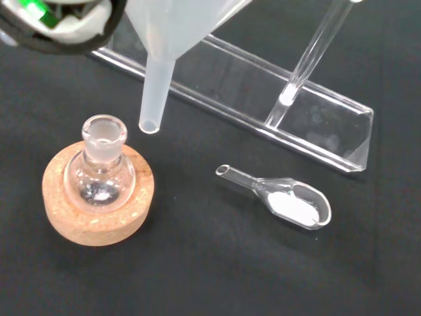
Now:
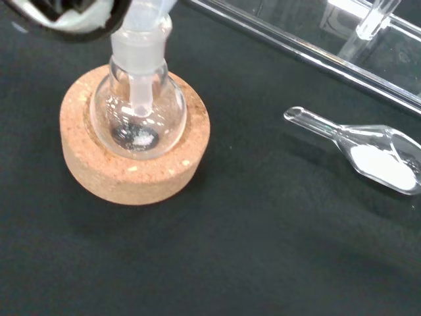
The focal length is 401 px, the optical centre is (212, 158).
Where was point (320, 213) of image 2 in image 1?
[242, 246]
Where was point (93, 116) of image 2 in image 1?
[66, 183]
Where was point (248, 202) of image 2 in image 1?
[186, 240]
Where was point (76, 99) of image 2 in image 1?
[54, 171]
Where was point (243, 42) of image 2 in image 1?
[189, 112]
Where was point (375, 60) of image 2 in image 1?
[293, 121]
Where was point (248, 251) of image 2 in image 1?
[184, 278]
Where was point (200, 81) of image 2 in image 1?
[152, 146]
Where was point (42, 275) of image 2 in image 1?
[29, 300]
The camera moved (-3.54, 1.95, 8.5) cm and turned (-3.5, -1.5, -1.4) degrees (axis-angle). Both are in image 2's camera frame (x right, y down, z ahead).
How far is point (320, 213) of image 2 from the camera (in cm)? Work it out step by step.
Same point in image 1: (242, 246)
Lens distortion: small
With the camera's turn undone = (242, 246) rotated by (3.5, 1.5, 1.4) degrees = (250, 222)
Disparity in x = 250 - 320 = -70 px
Pixels from centre = 250 - 212 = 38 px
Depth = (focal length * move right - pixels from centre * move ahead) / disparity = (401 * (-3.54) - 38 * 8.5) / (-70) = (-1419.54 - 323) / (-70) = -1742.54 / (-70) = 24.9 cm
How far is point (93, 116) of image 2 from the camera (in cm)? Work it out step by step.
Same point in image 1: (66, 183)
Lens distortion: small
With the camera's turn undone = (66, 183) rotated by (3.5, 1.5, 1.4) degrees = (78, 155)
Disparity in y = 155 - 116 = 39 px
Pixels from centre = 155 - 158 = -3 px
Depth = (focal length * move down - pixels from centre * move ahead) / disparity = (401 * 1.95 - (-3) * 8.5) / 39 = (781.95 - (-25.5)) / 39 = 807.45 / 39 = 20.7 cm
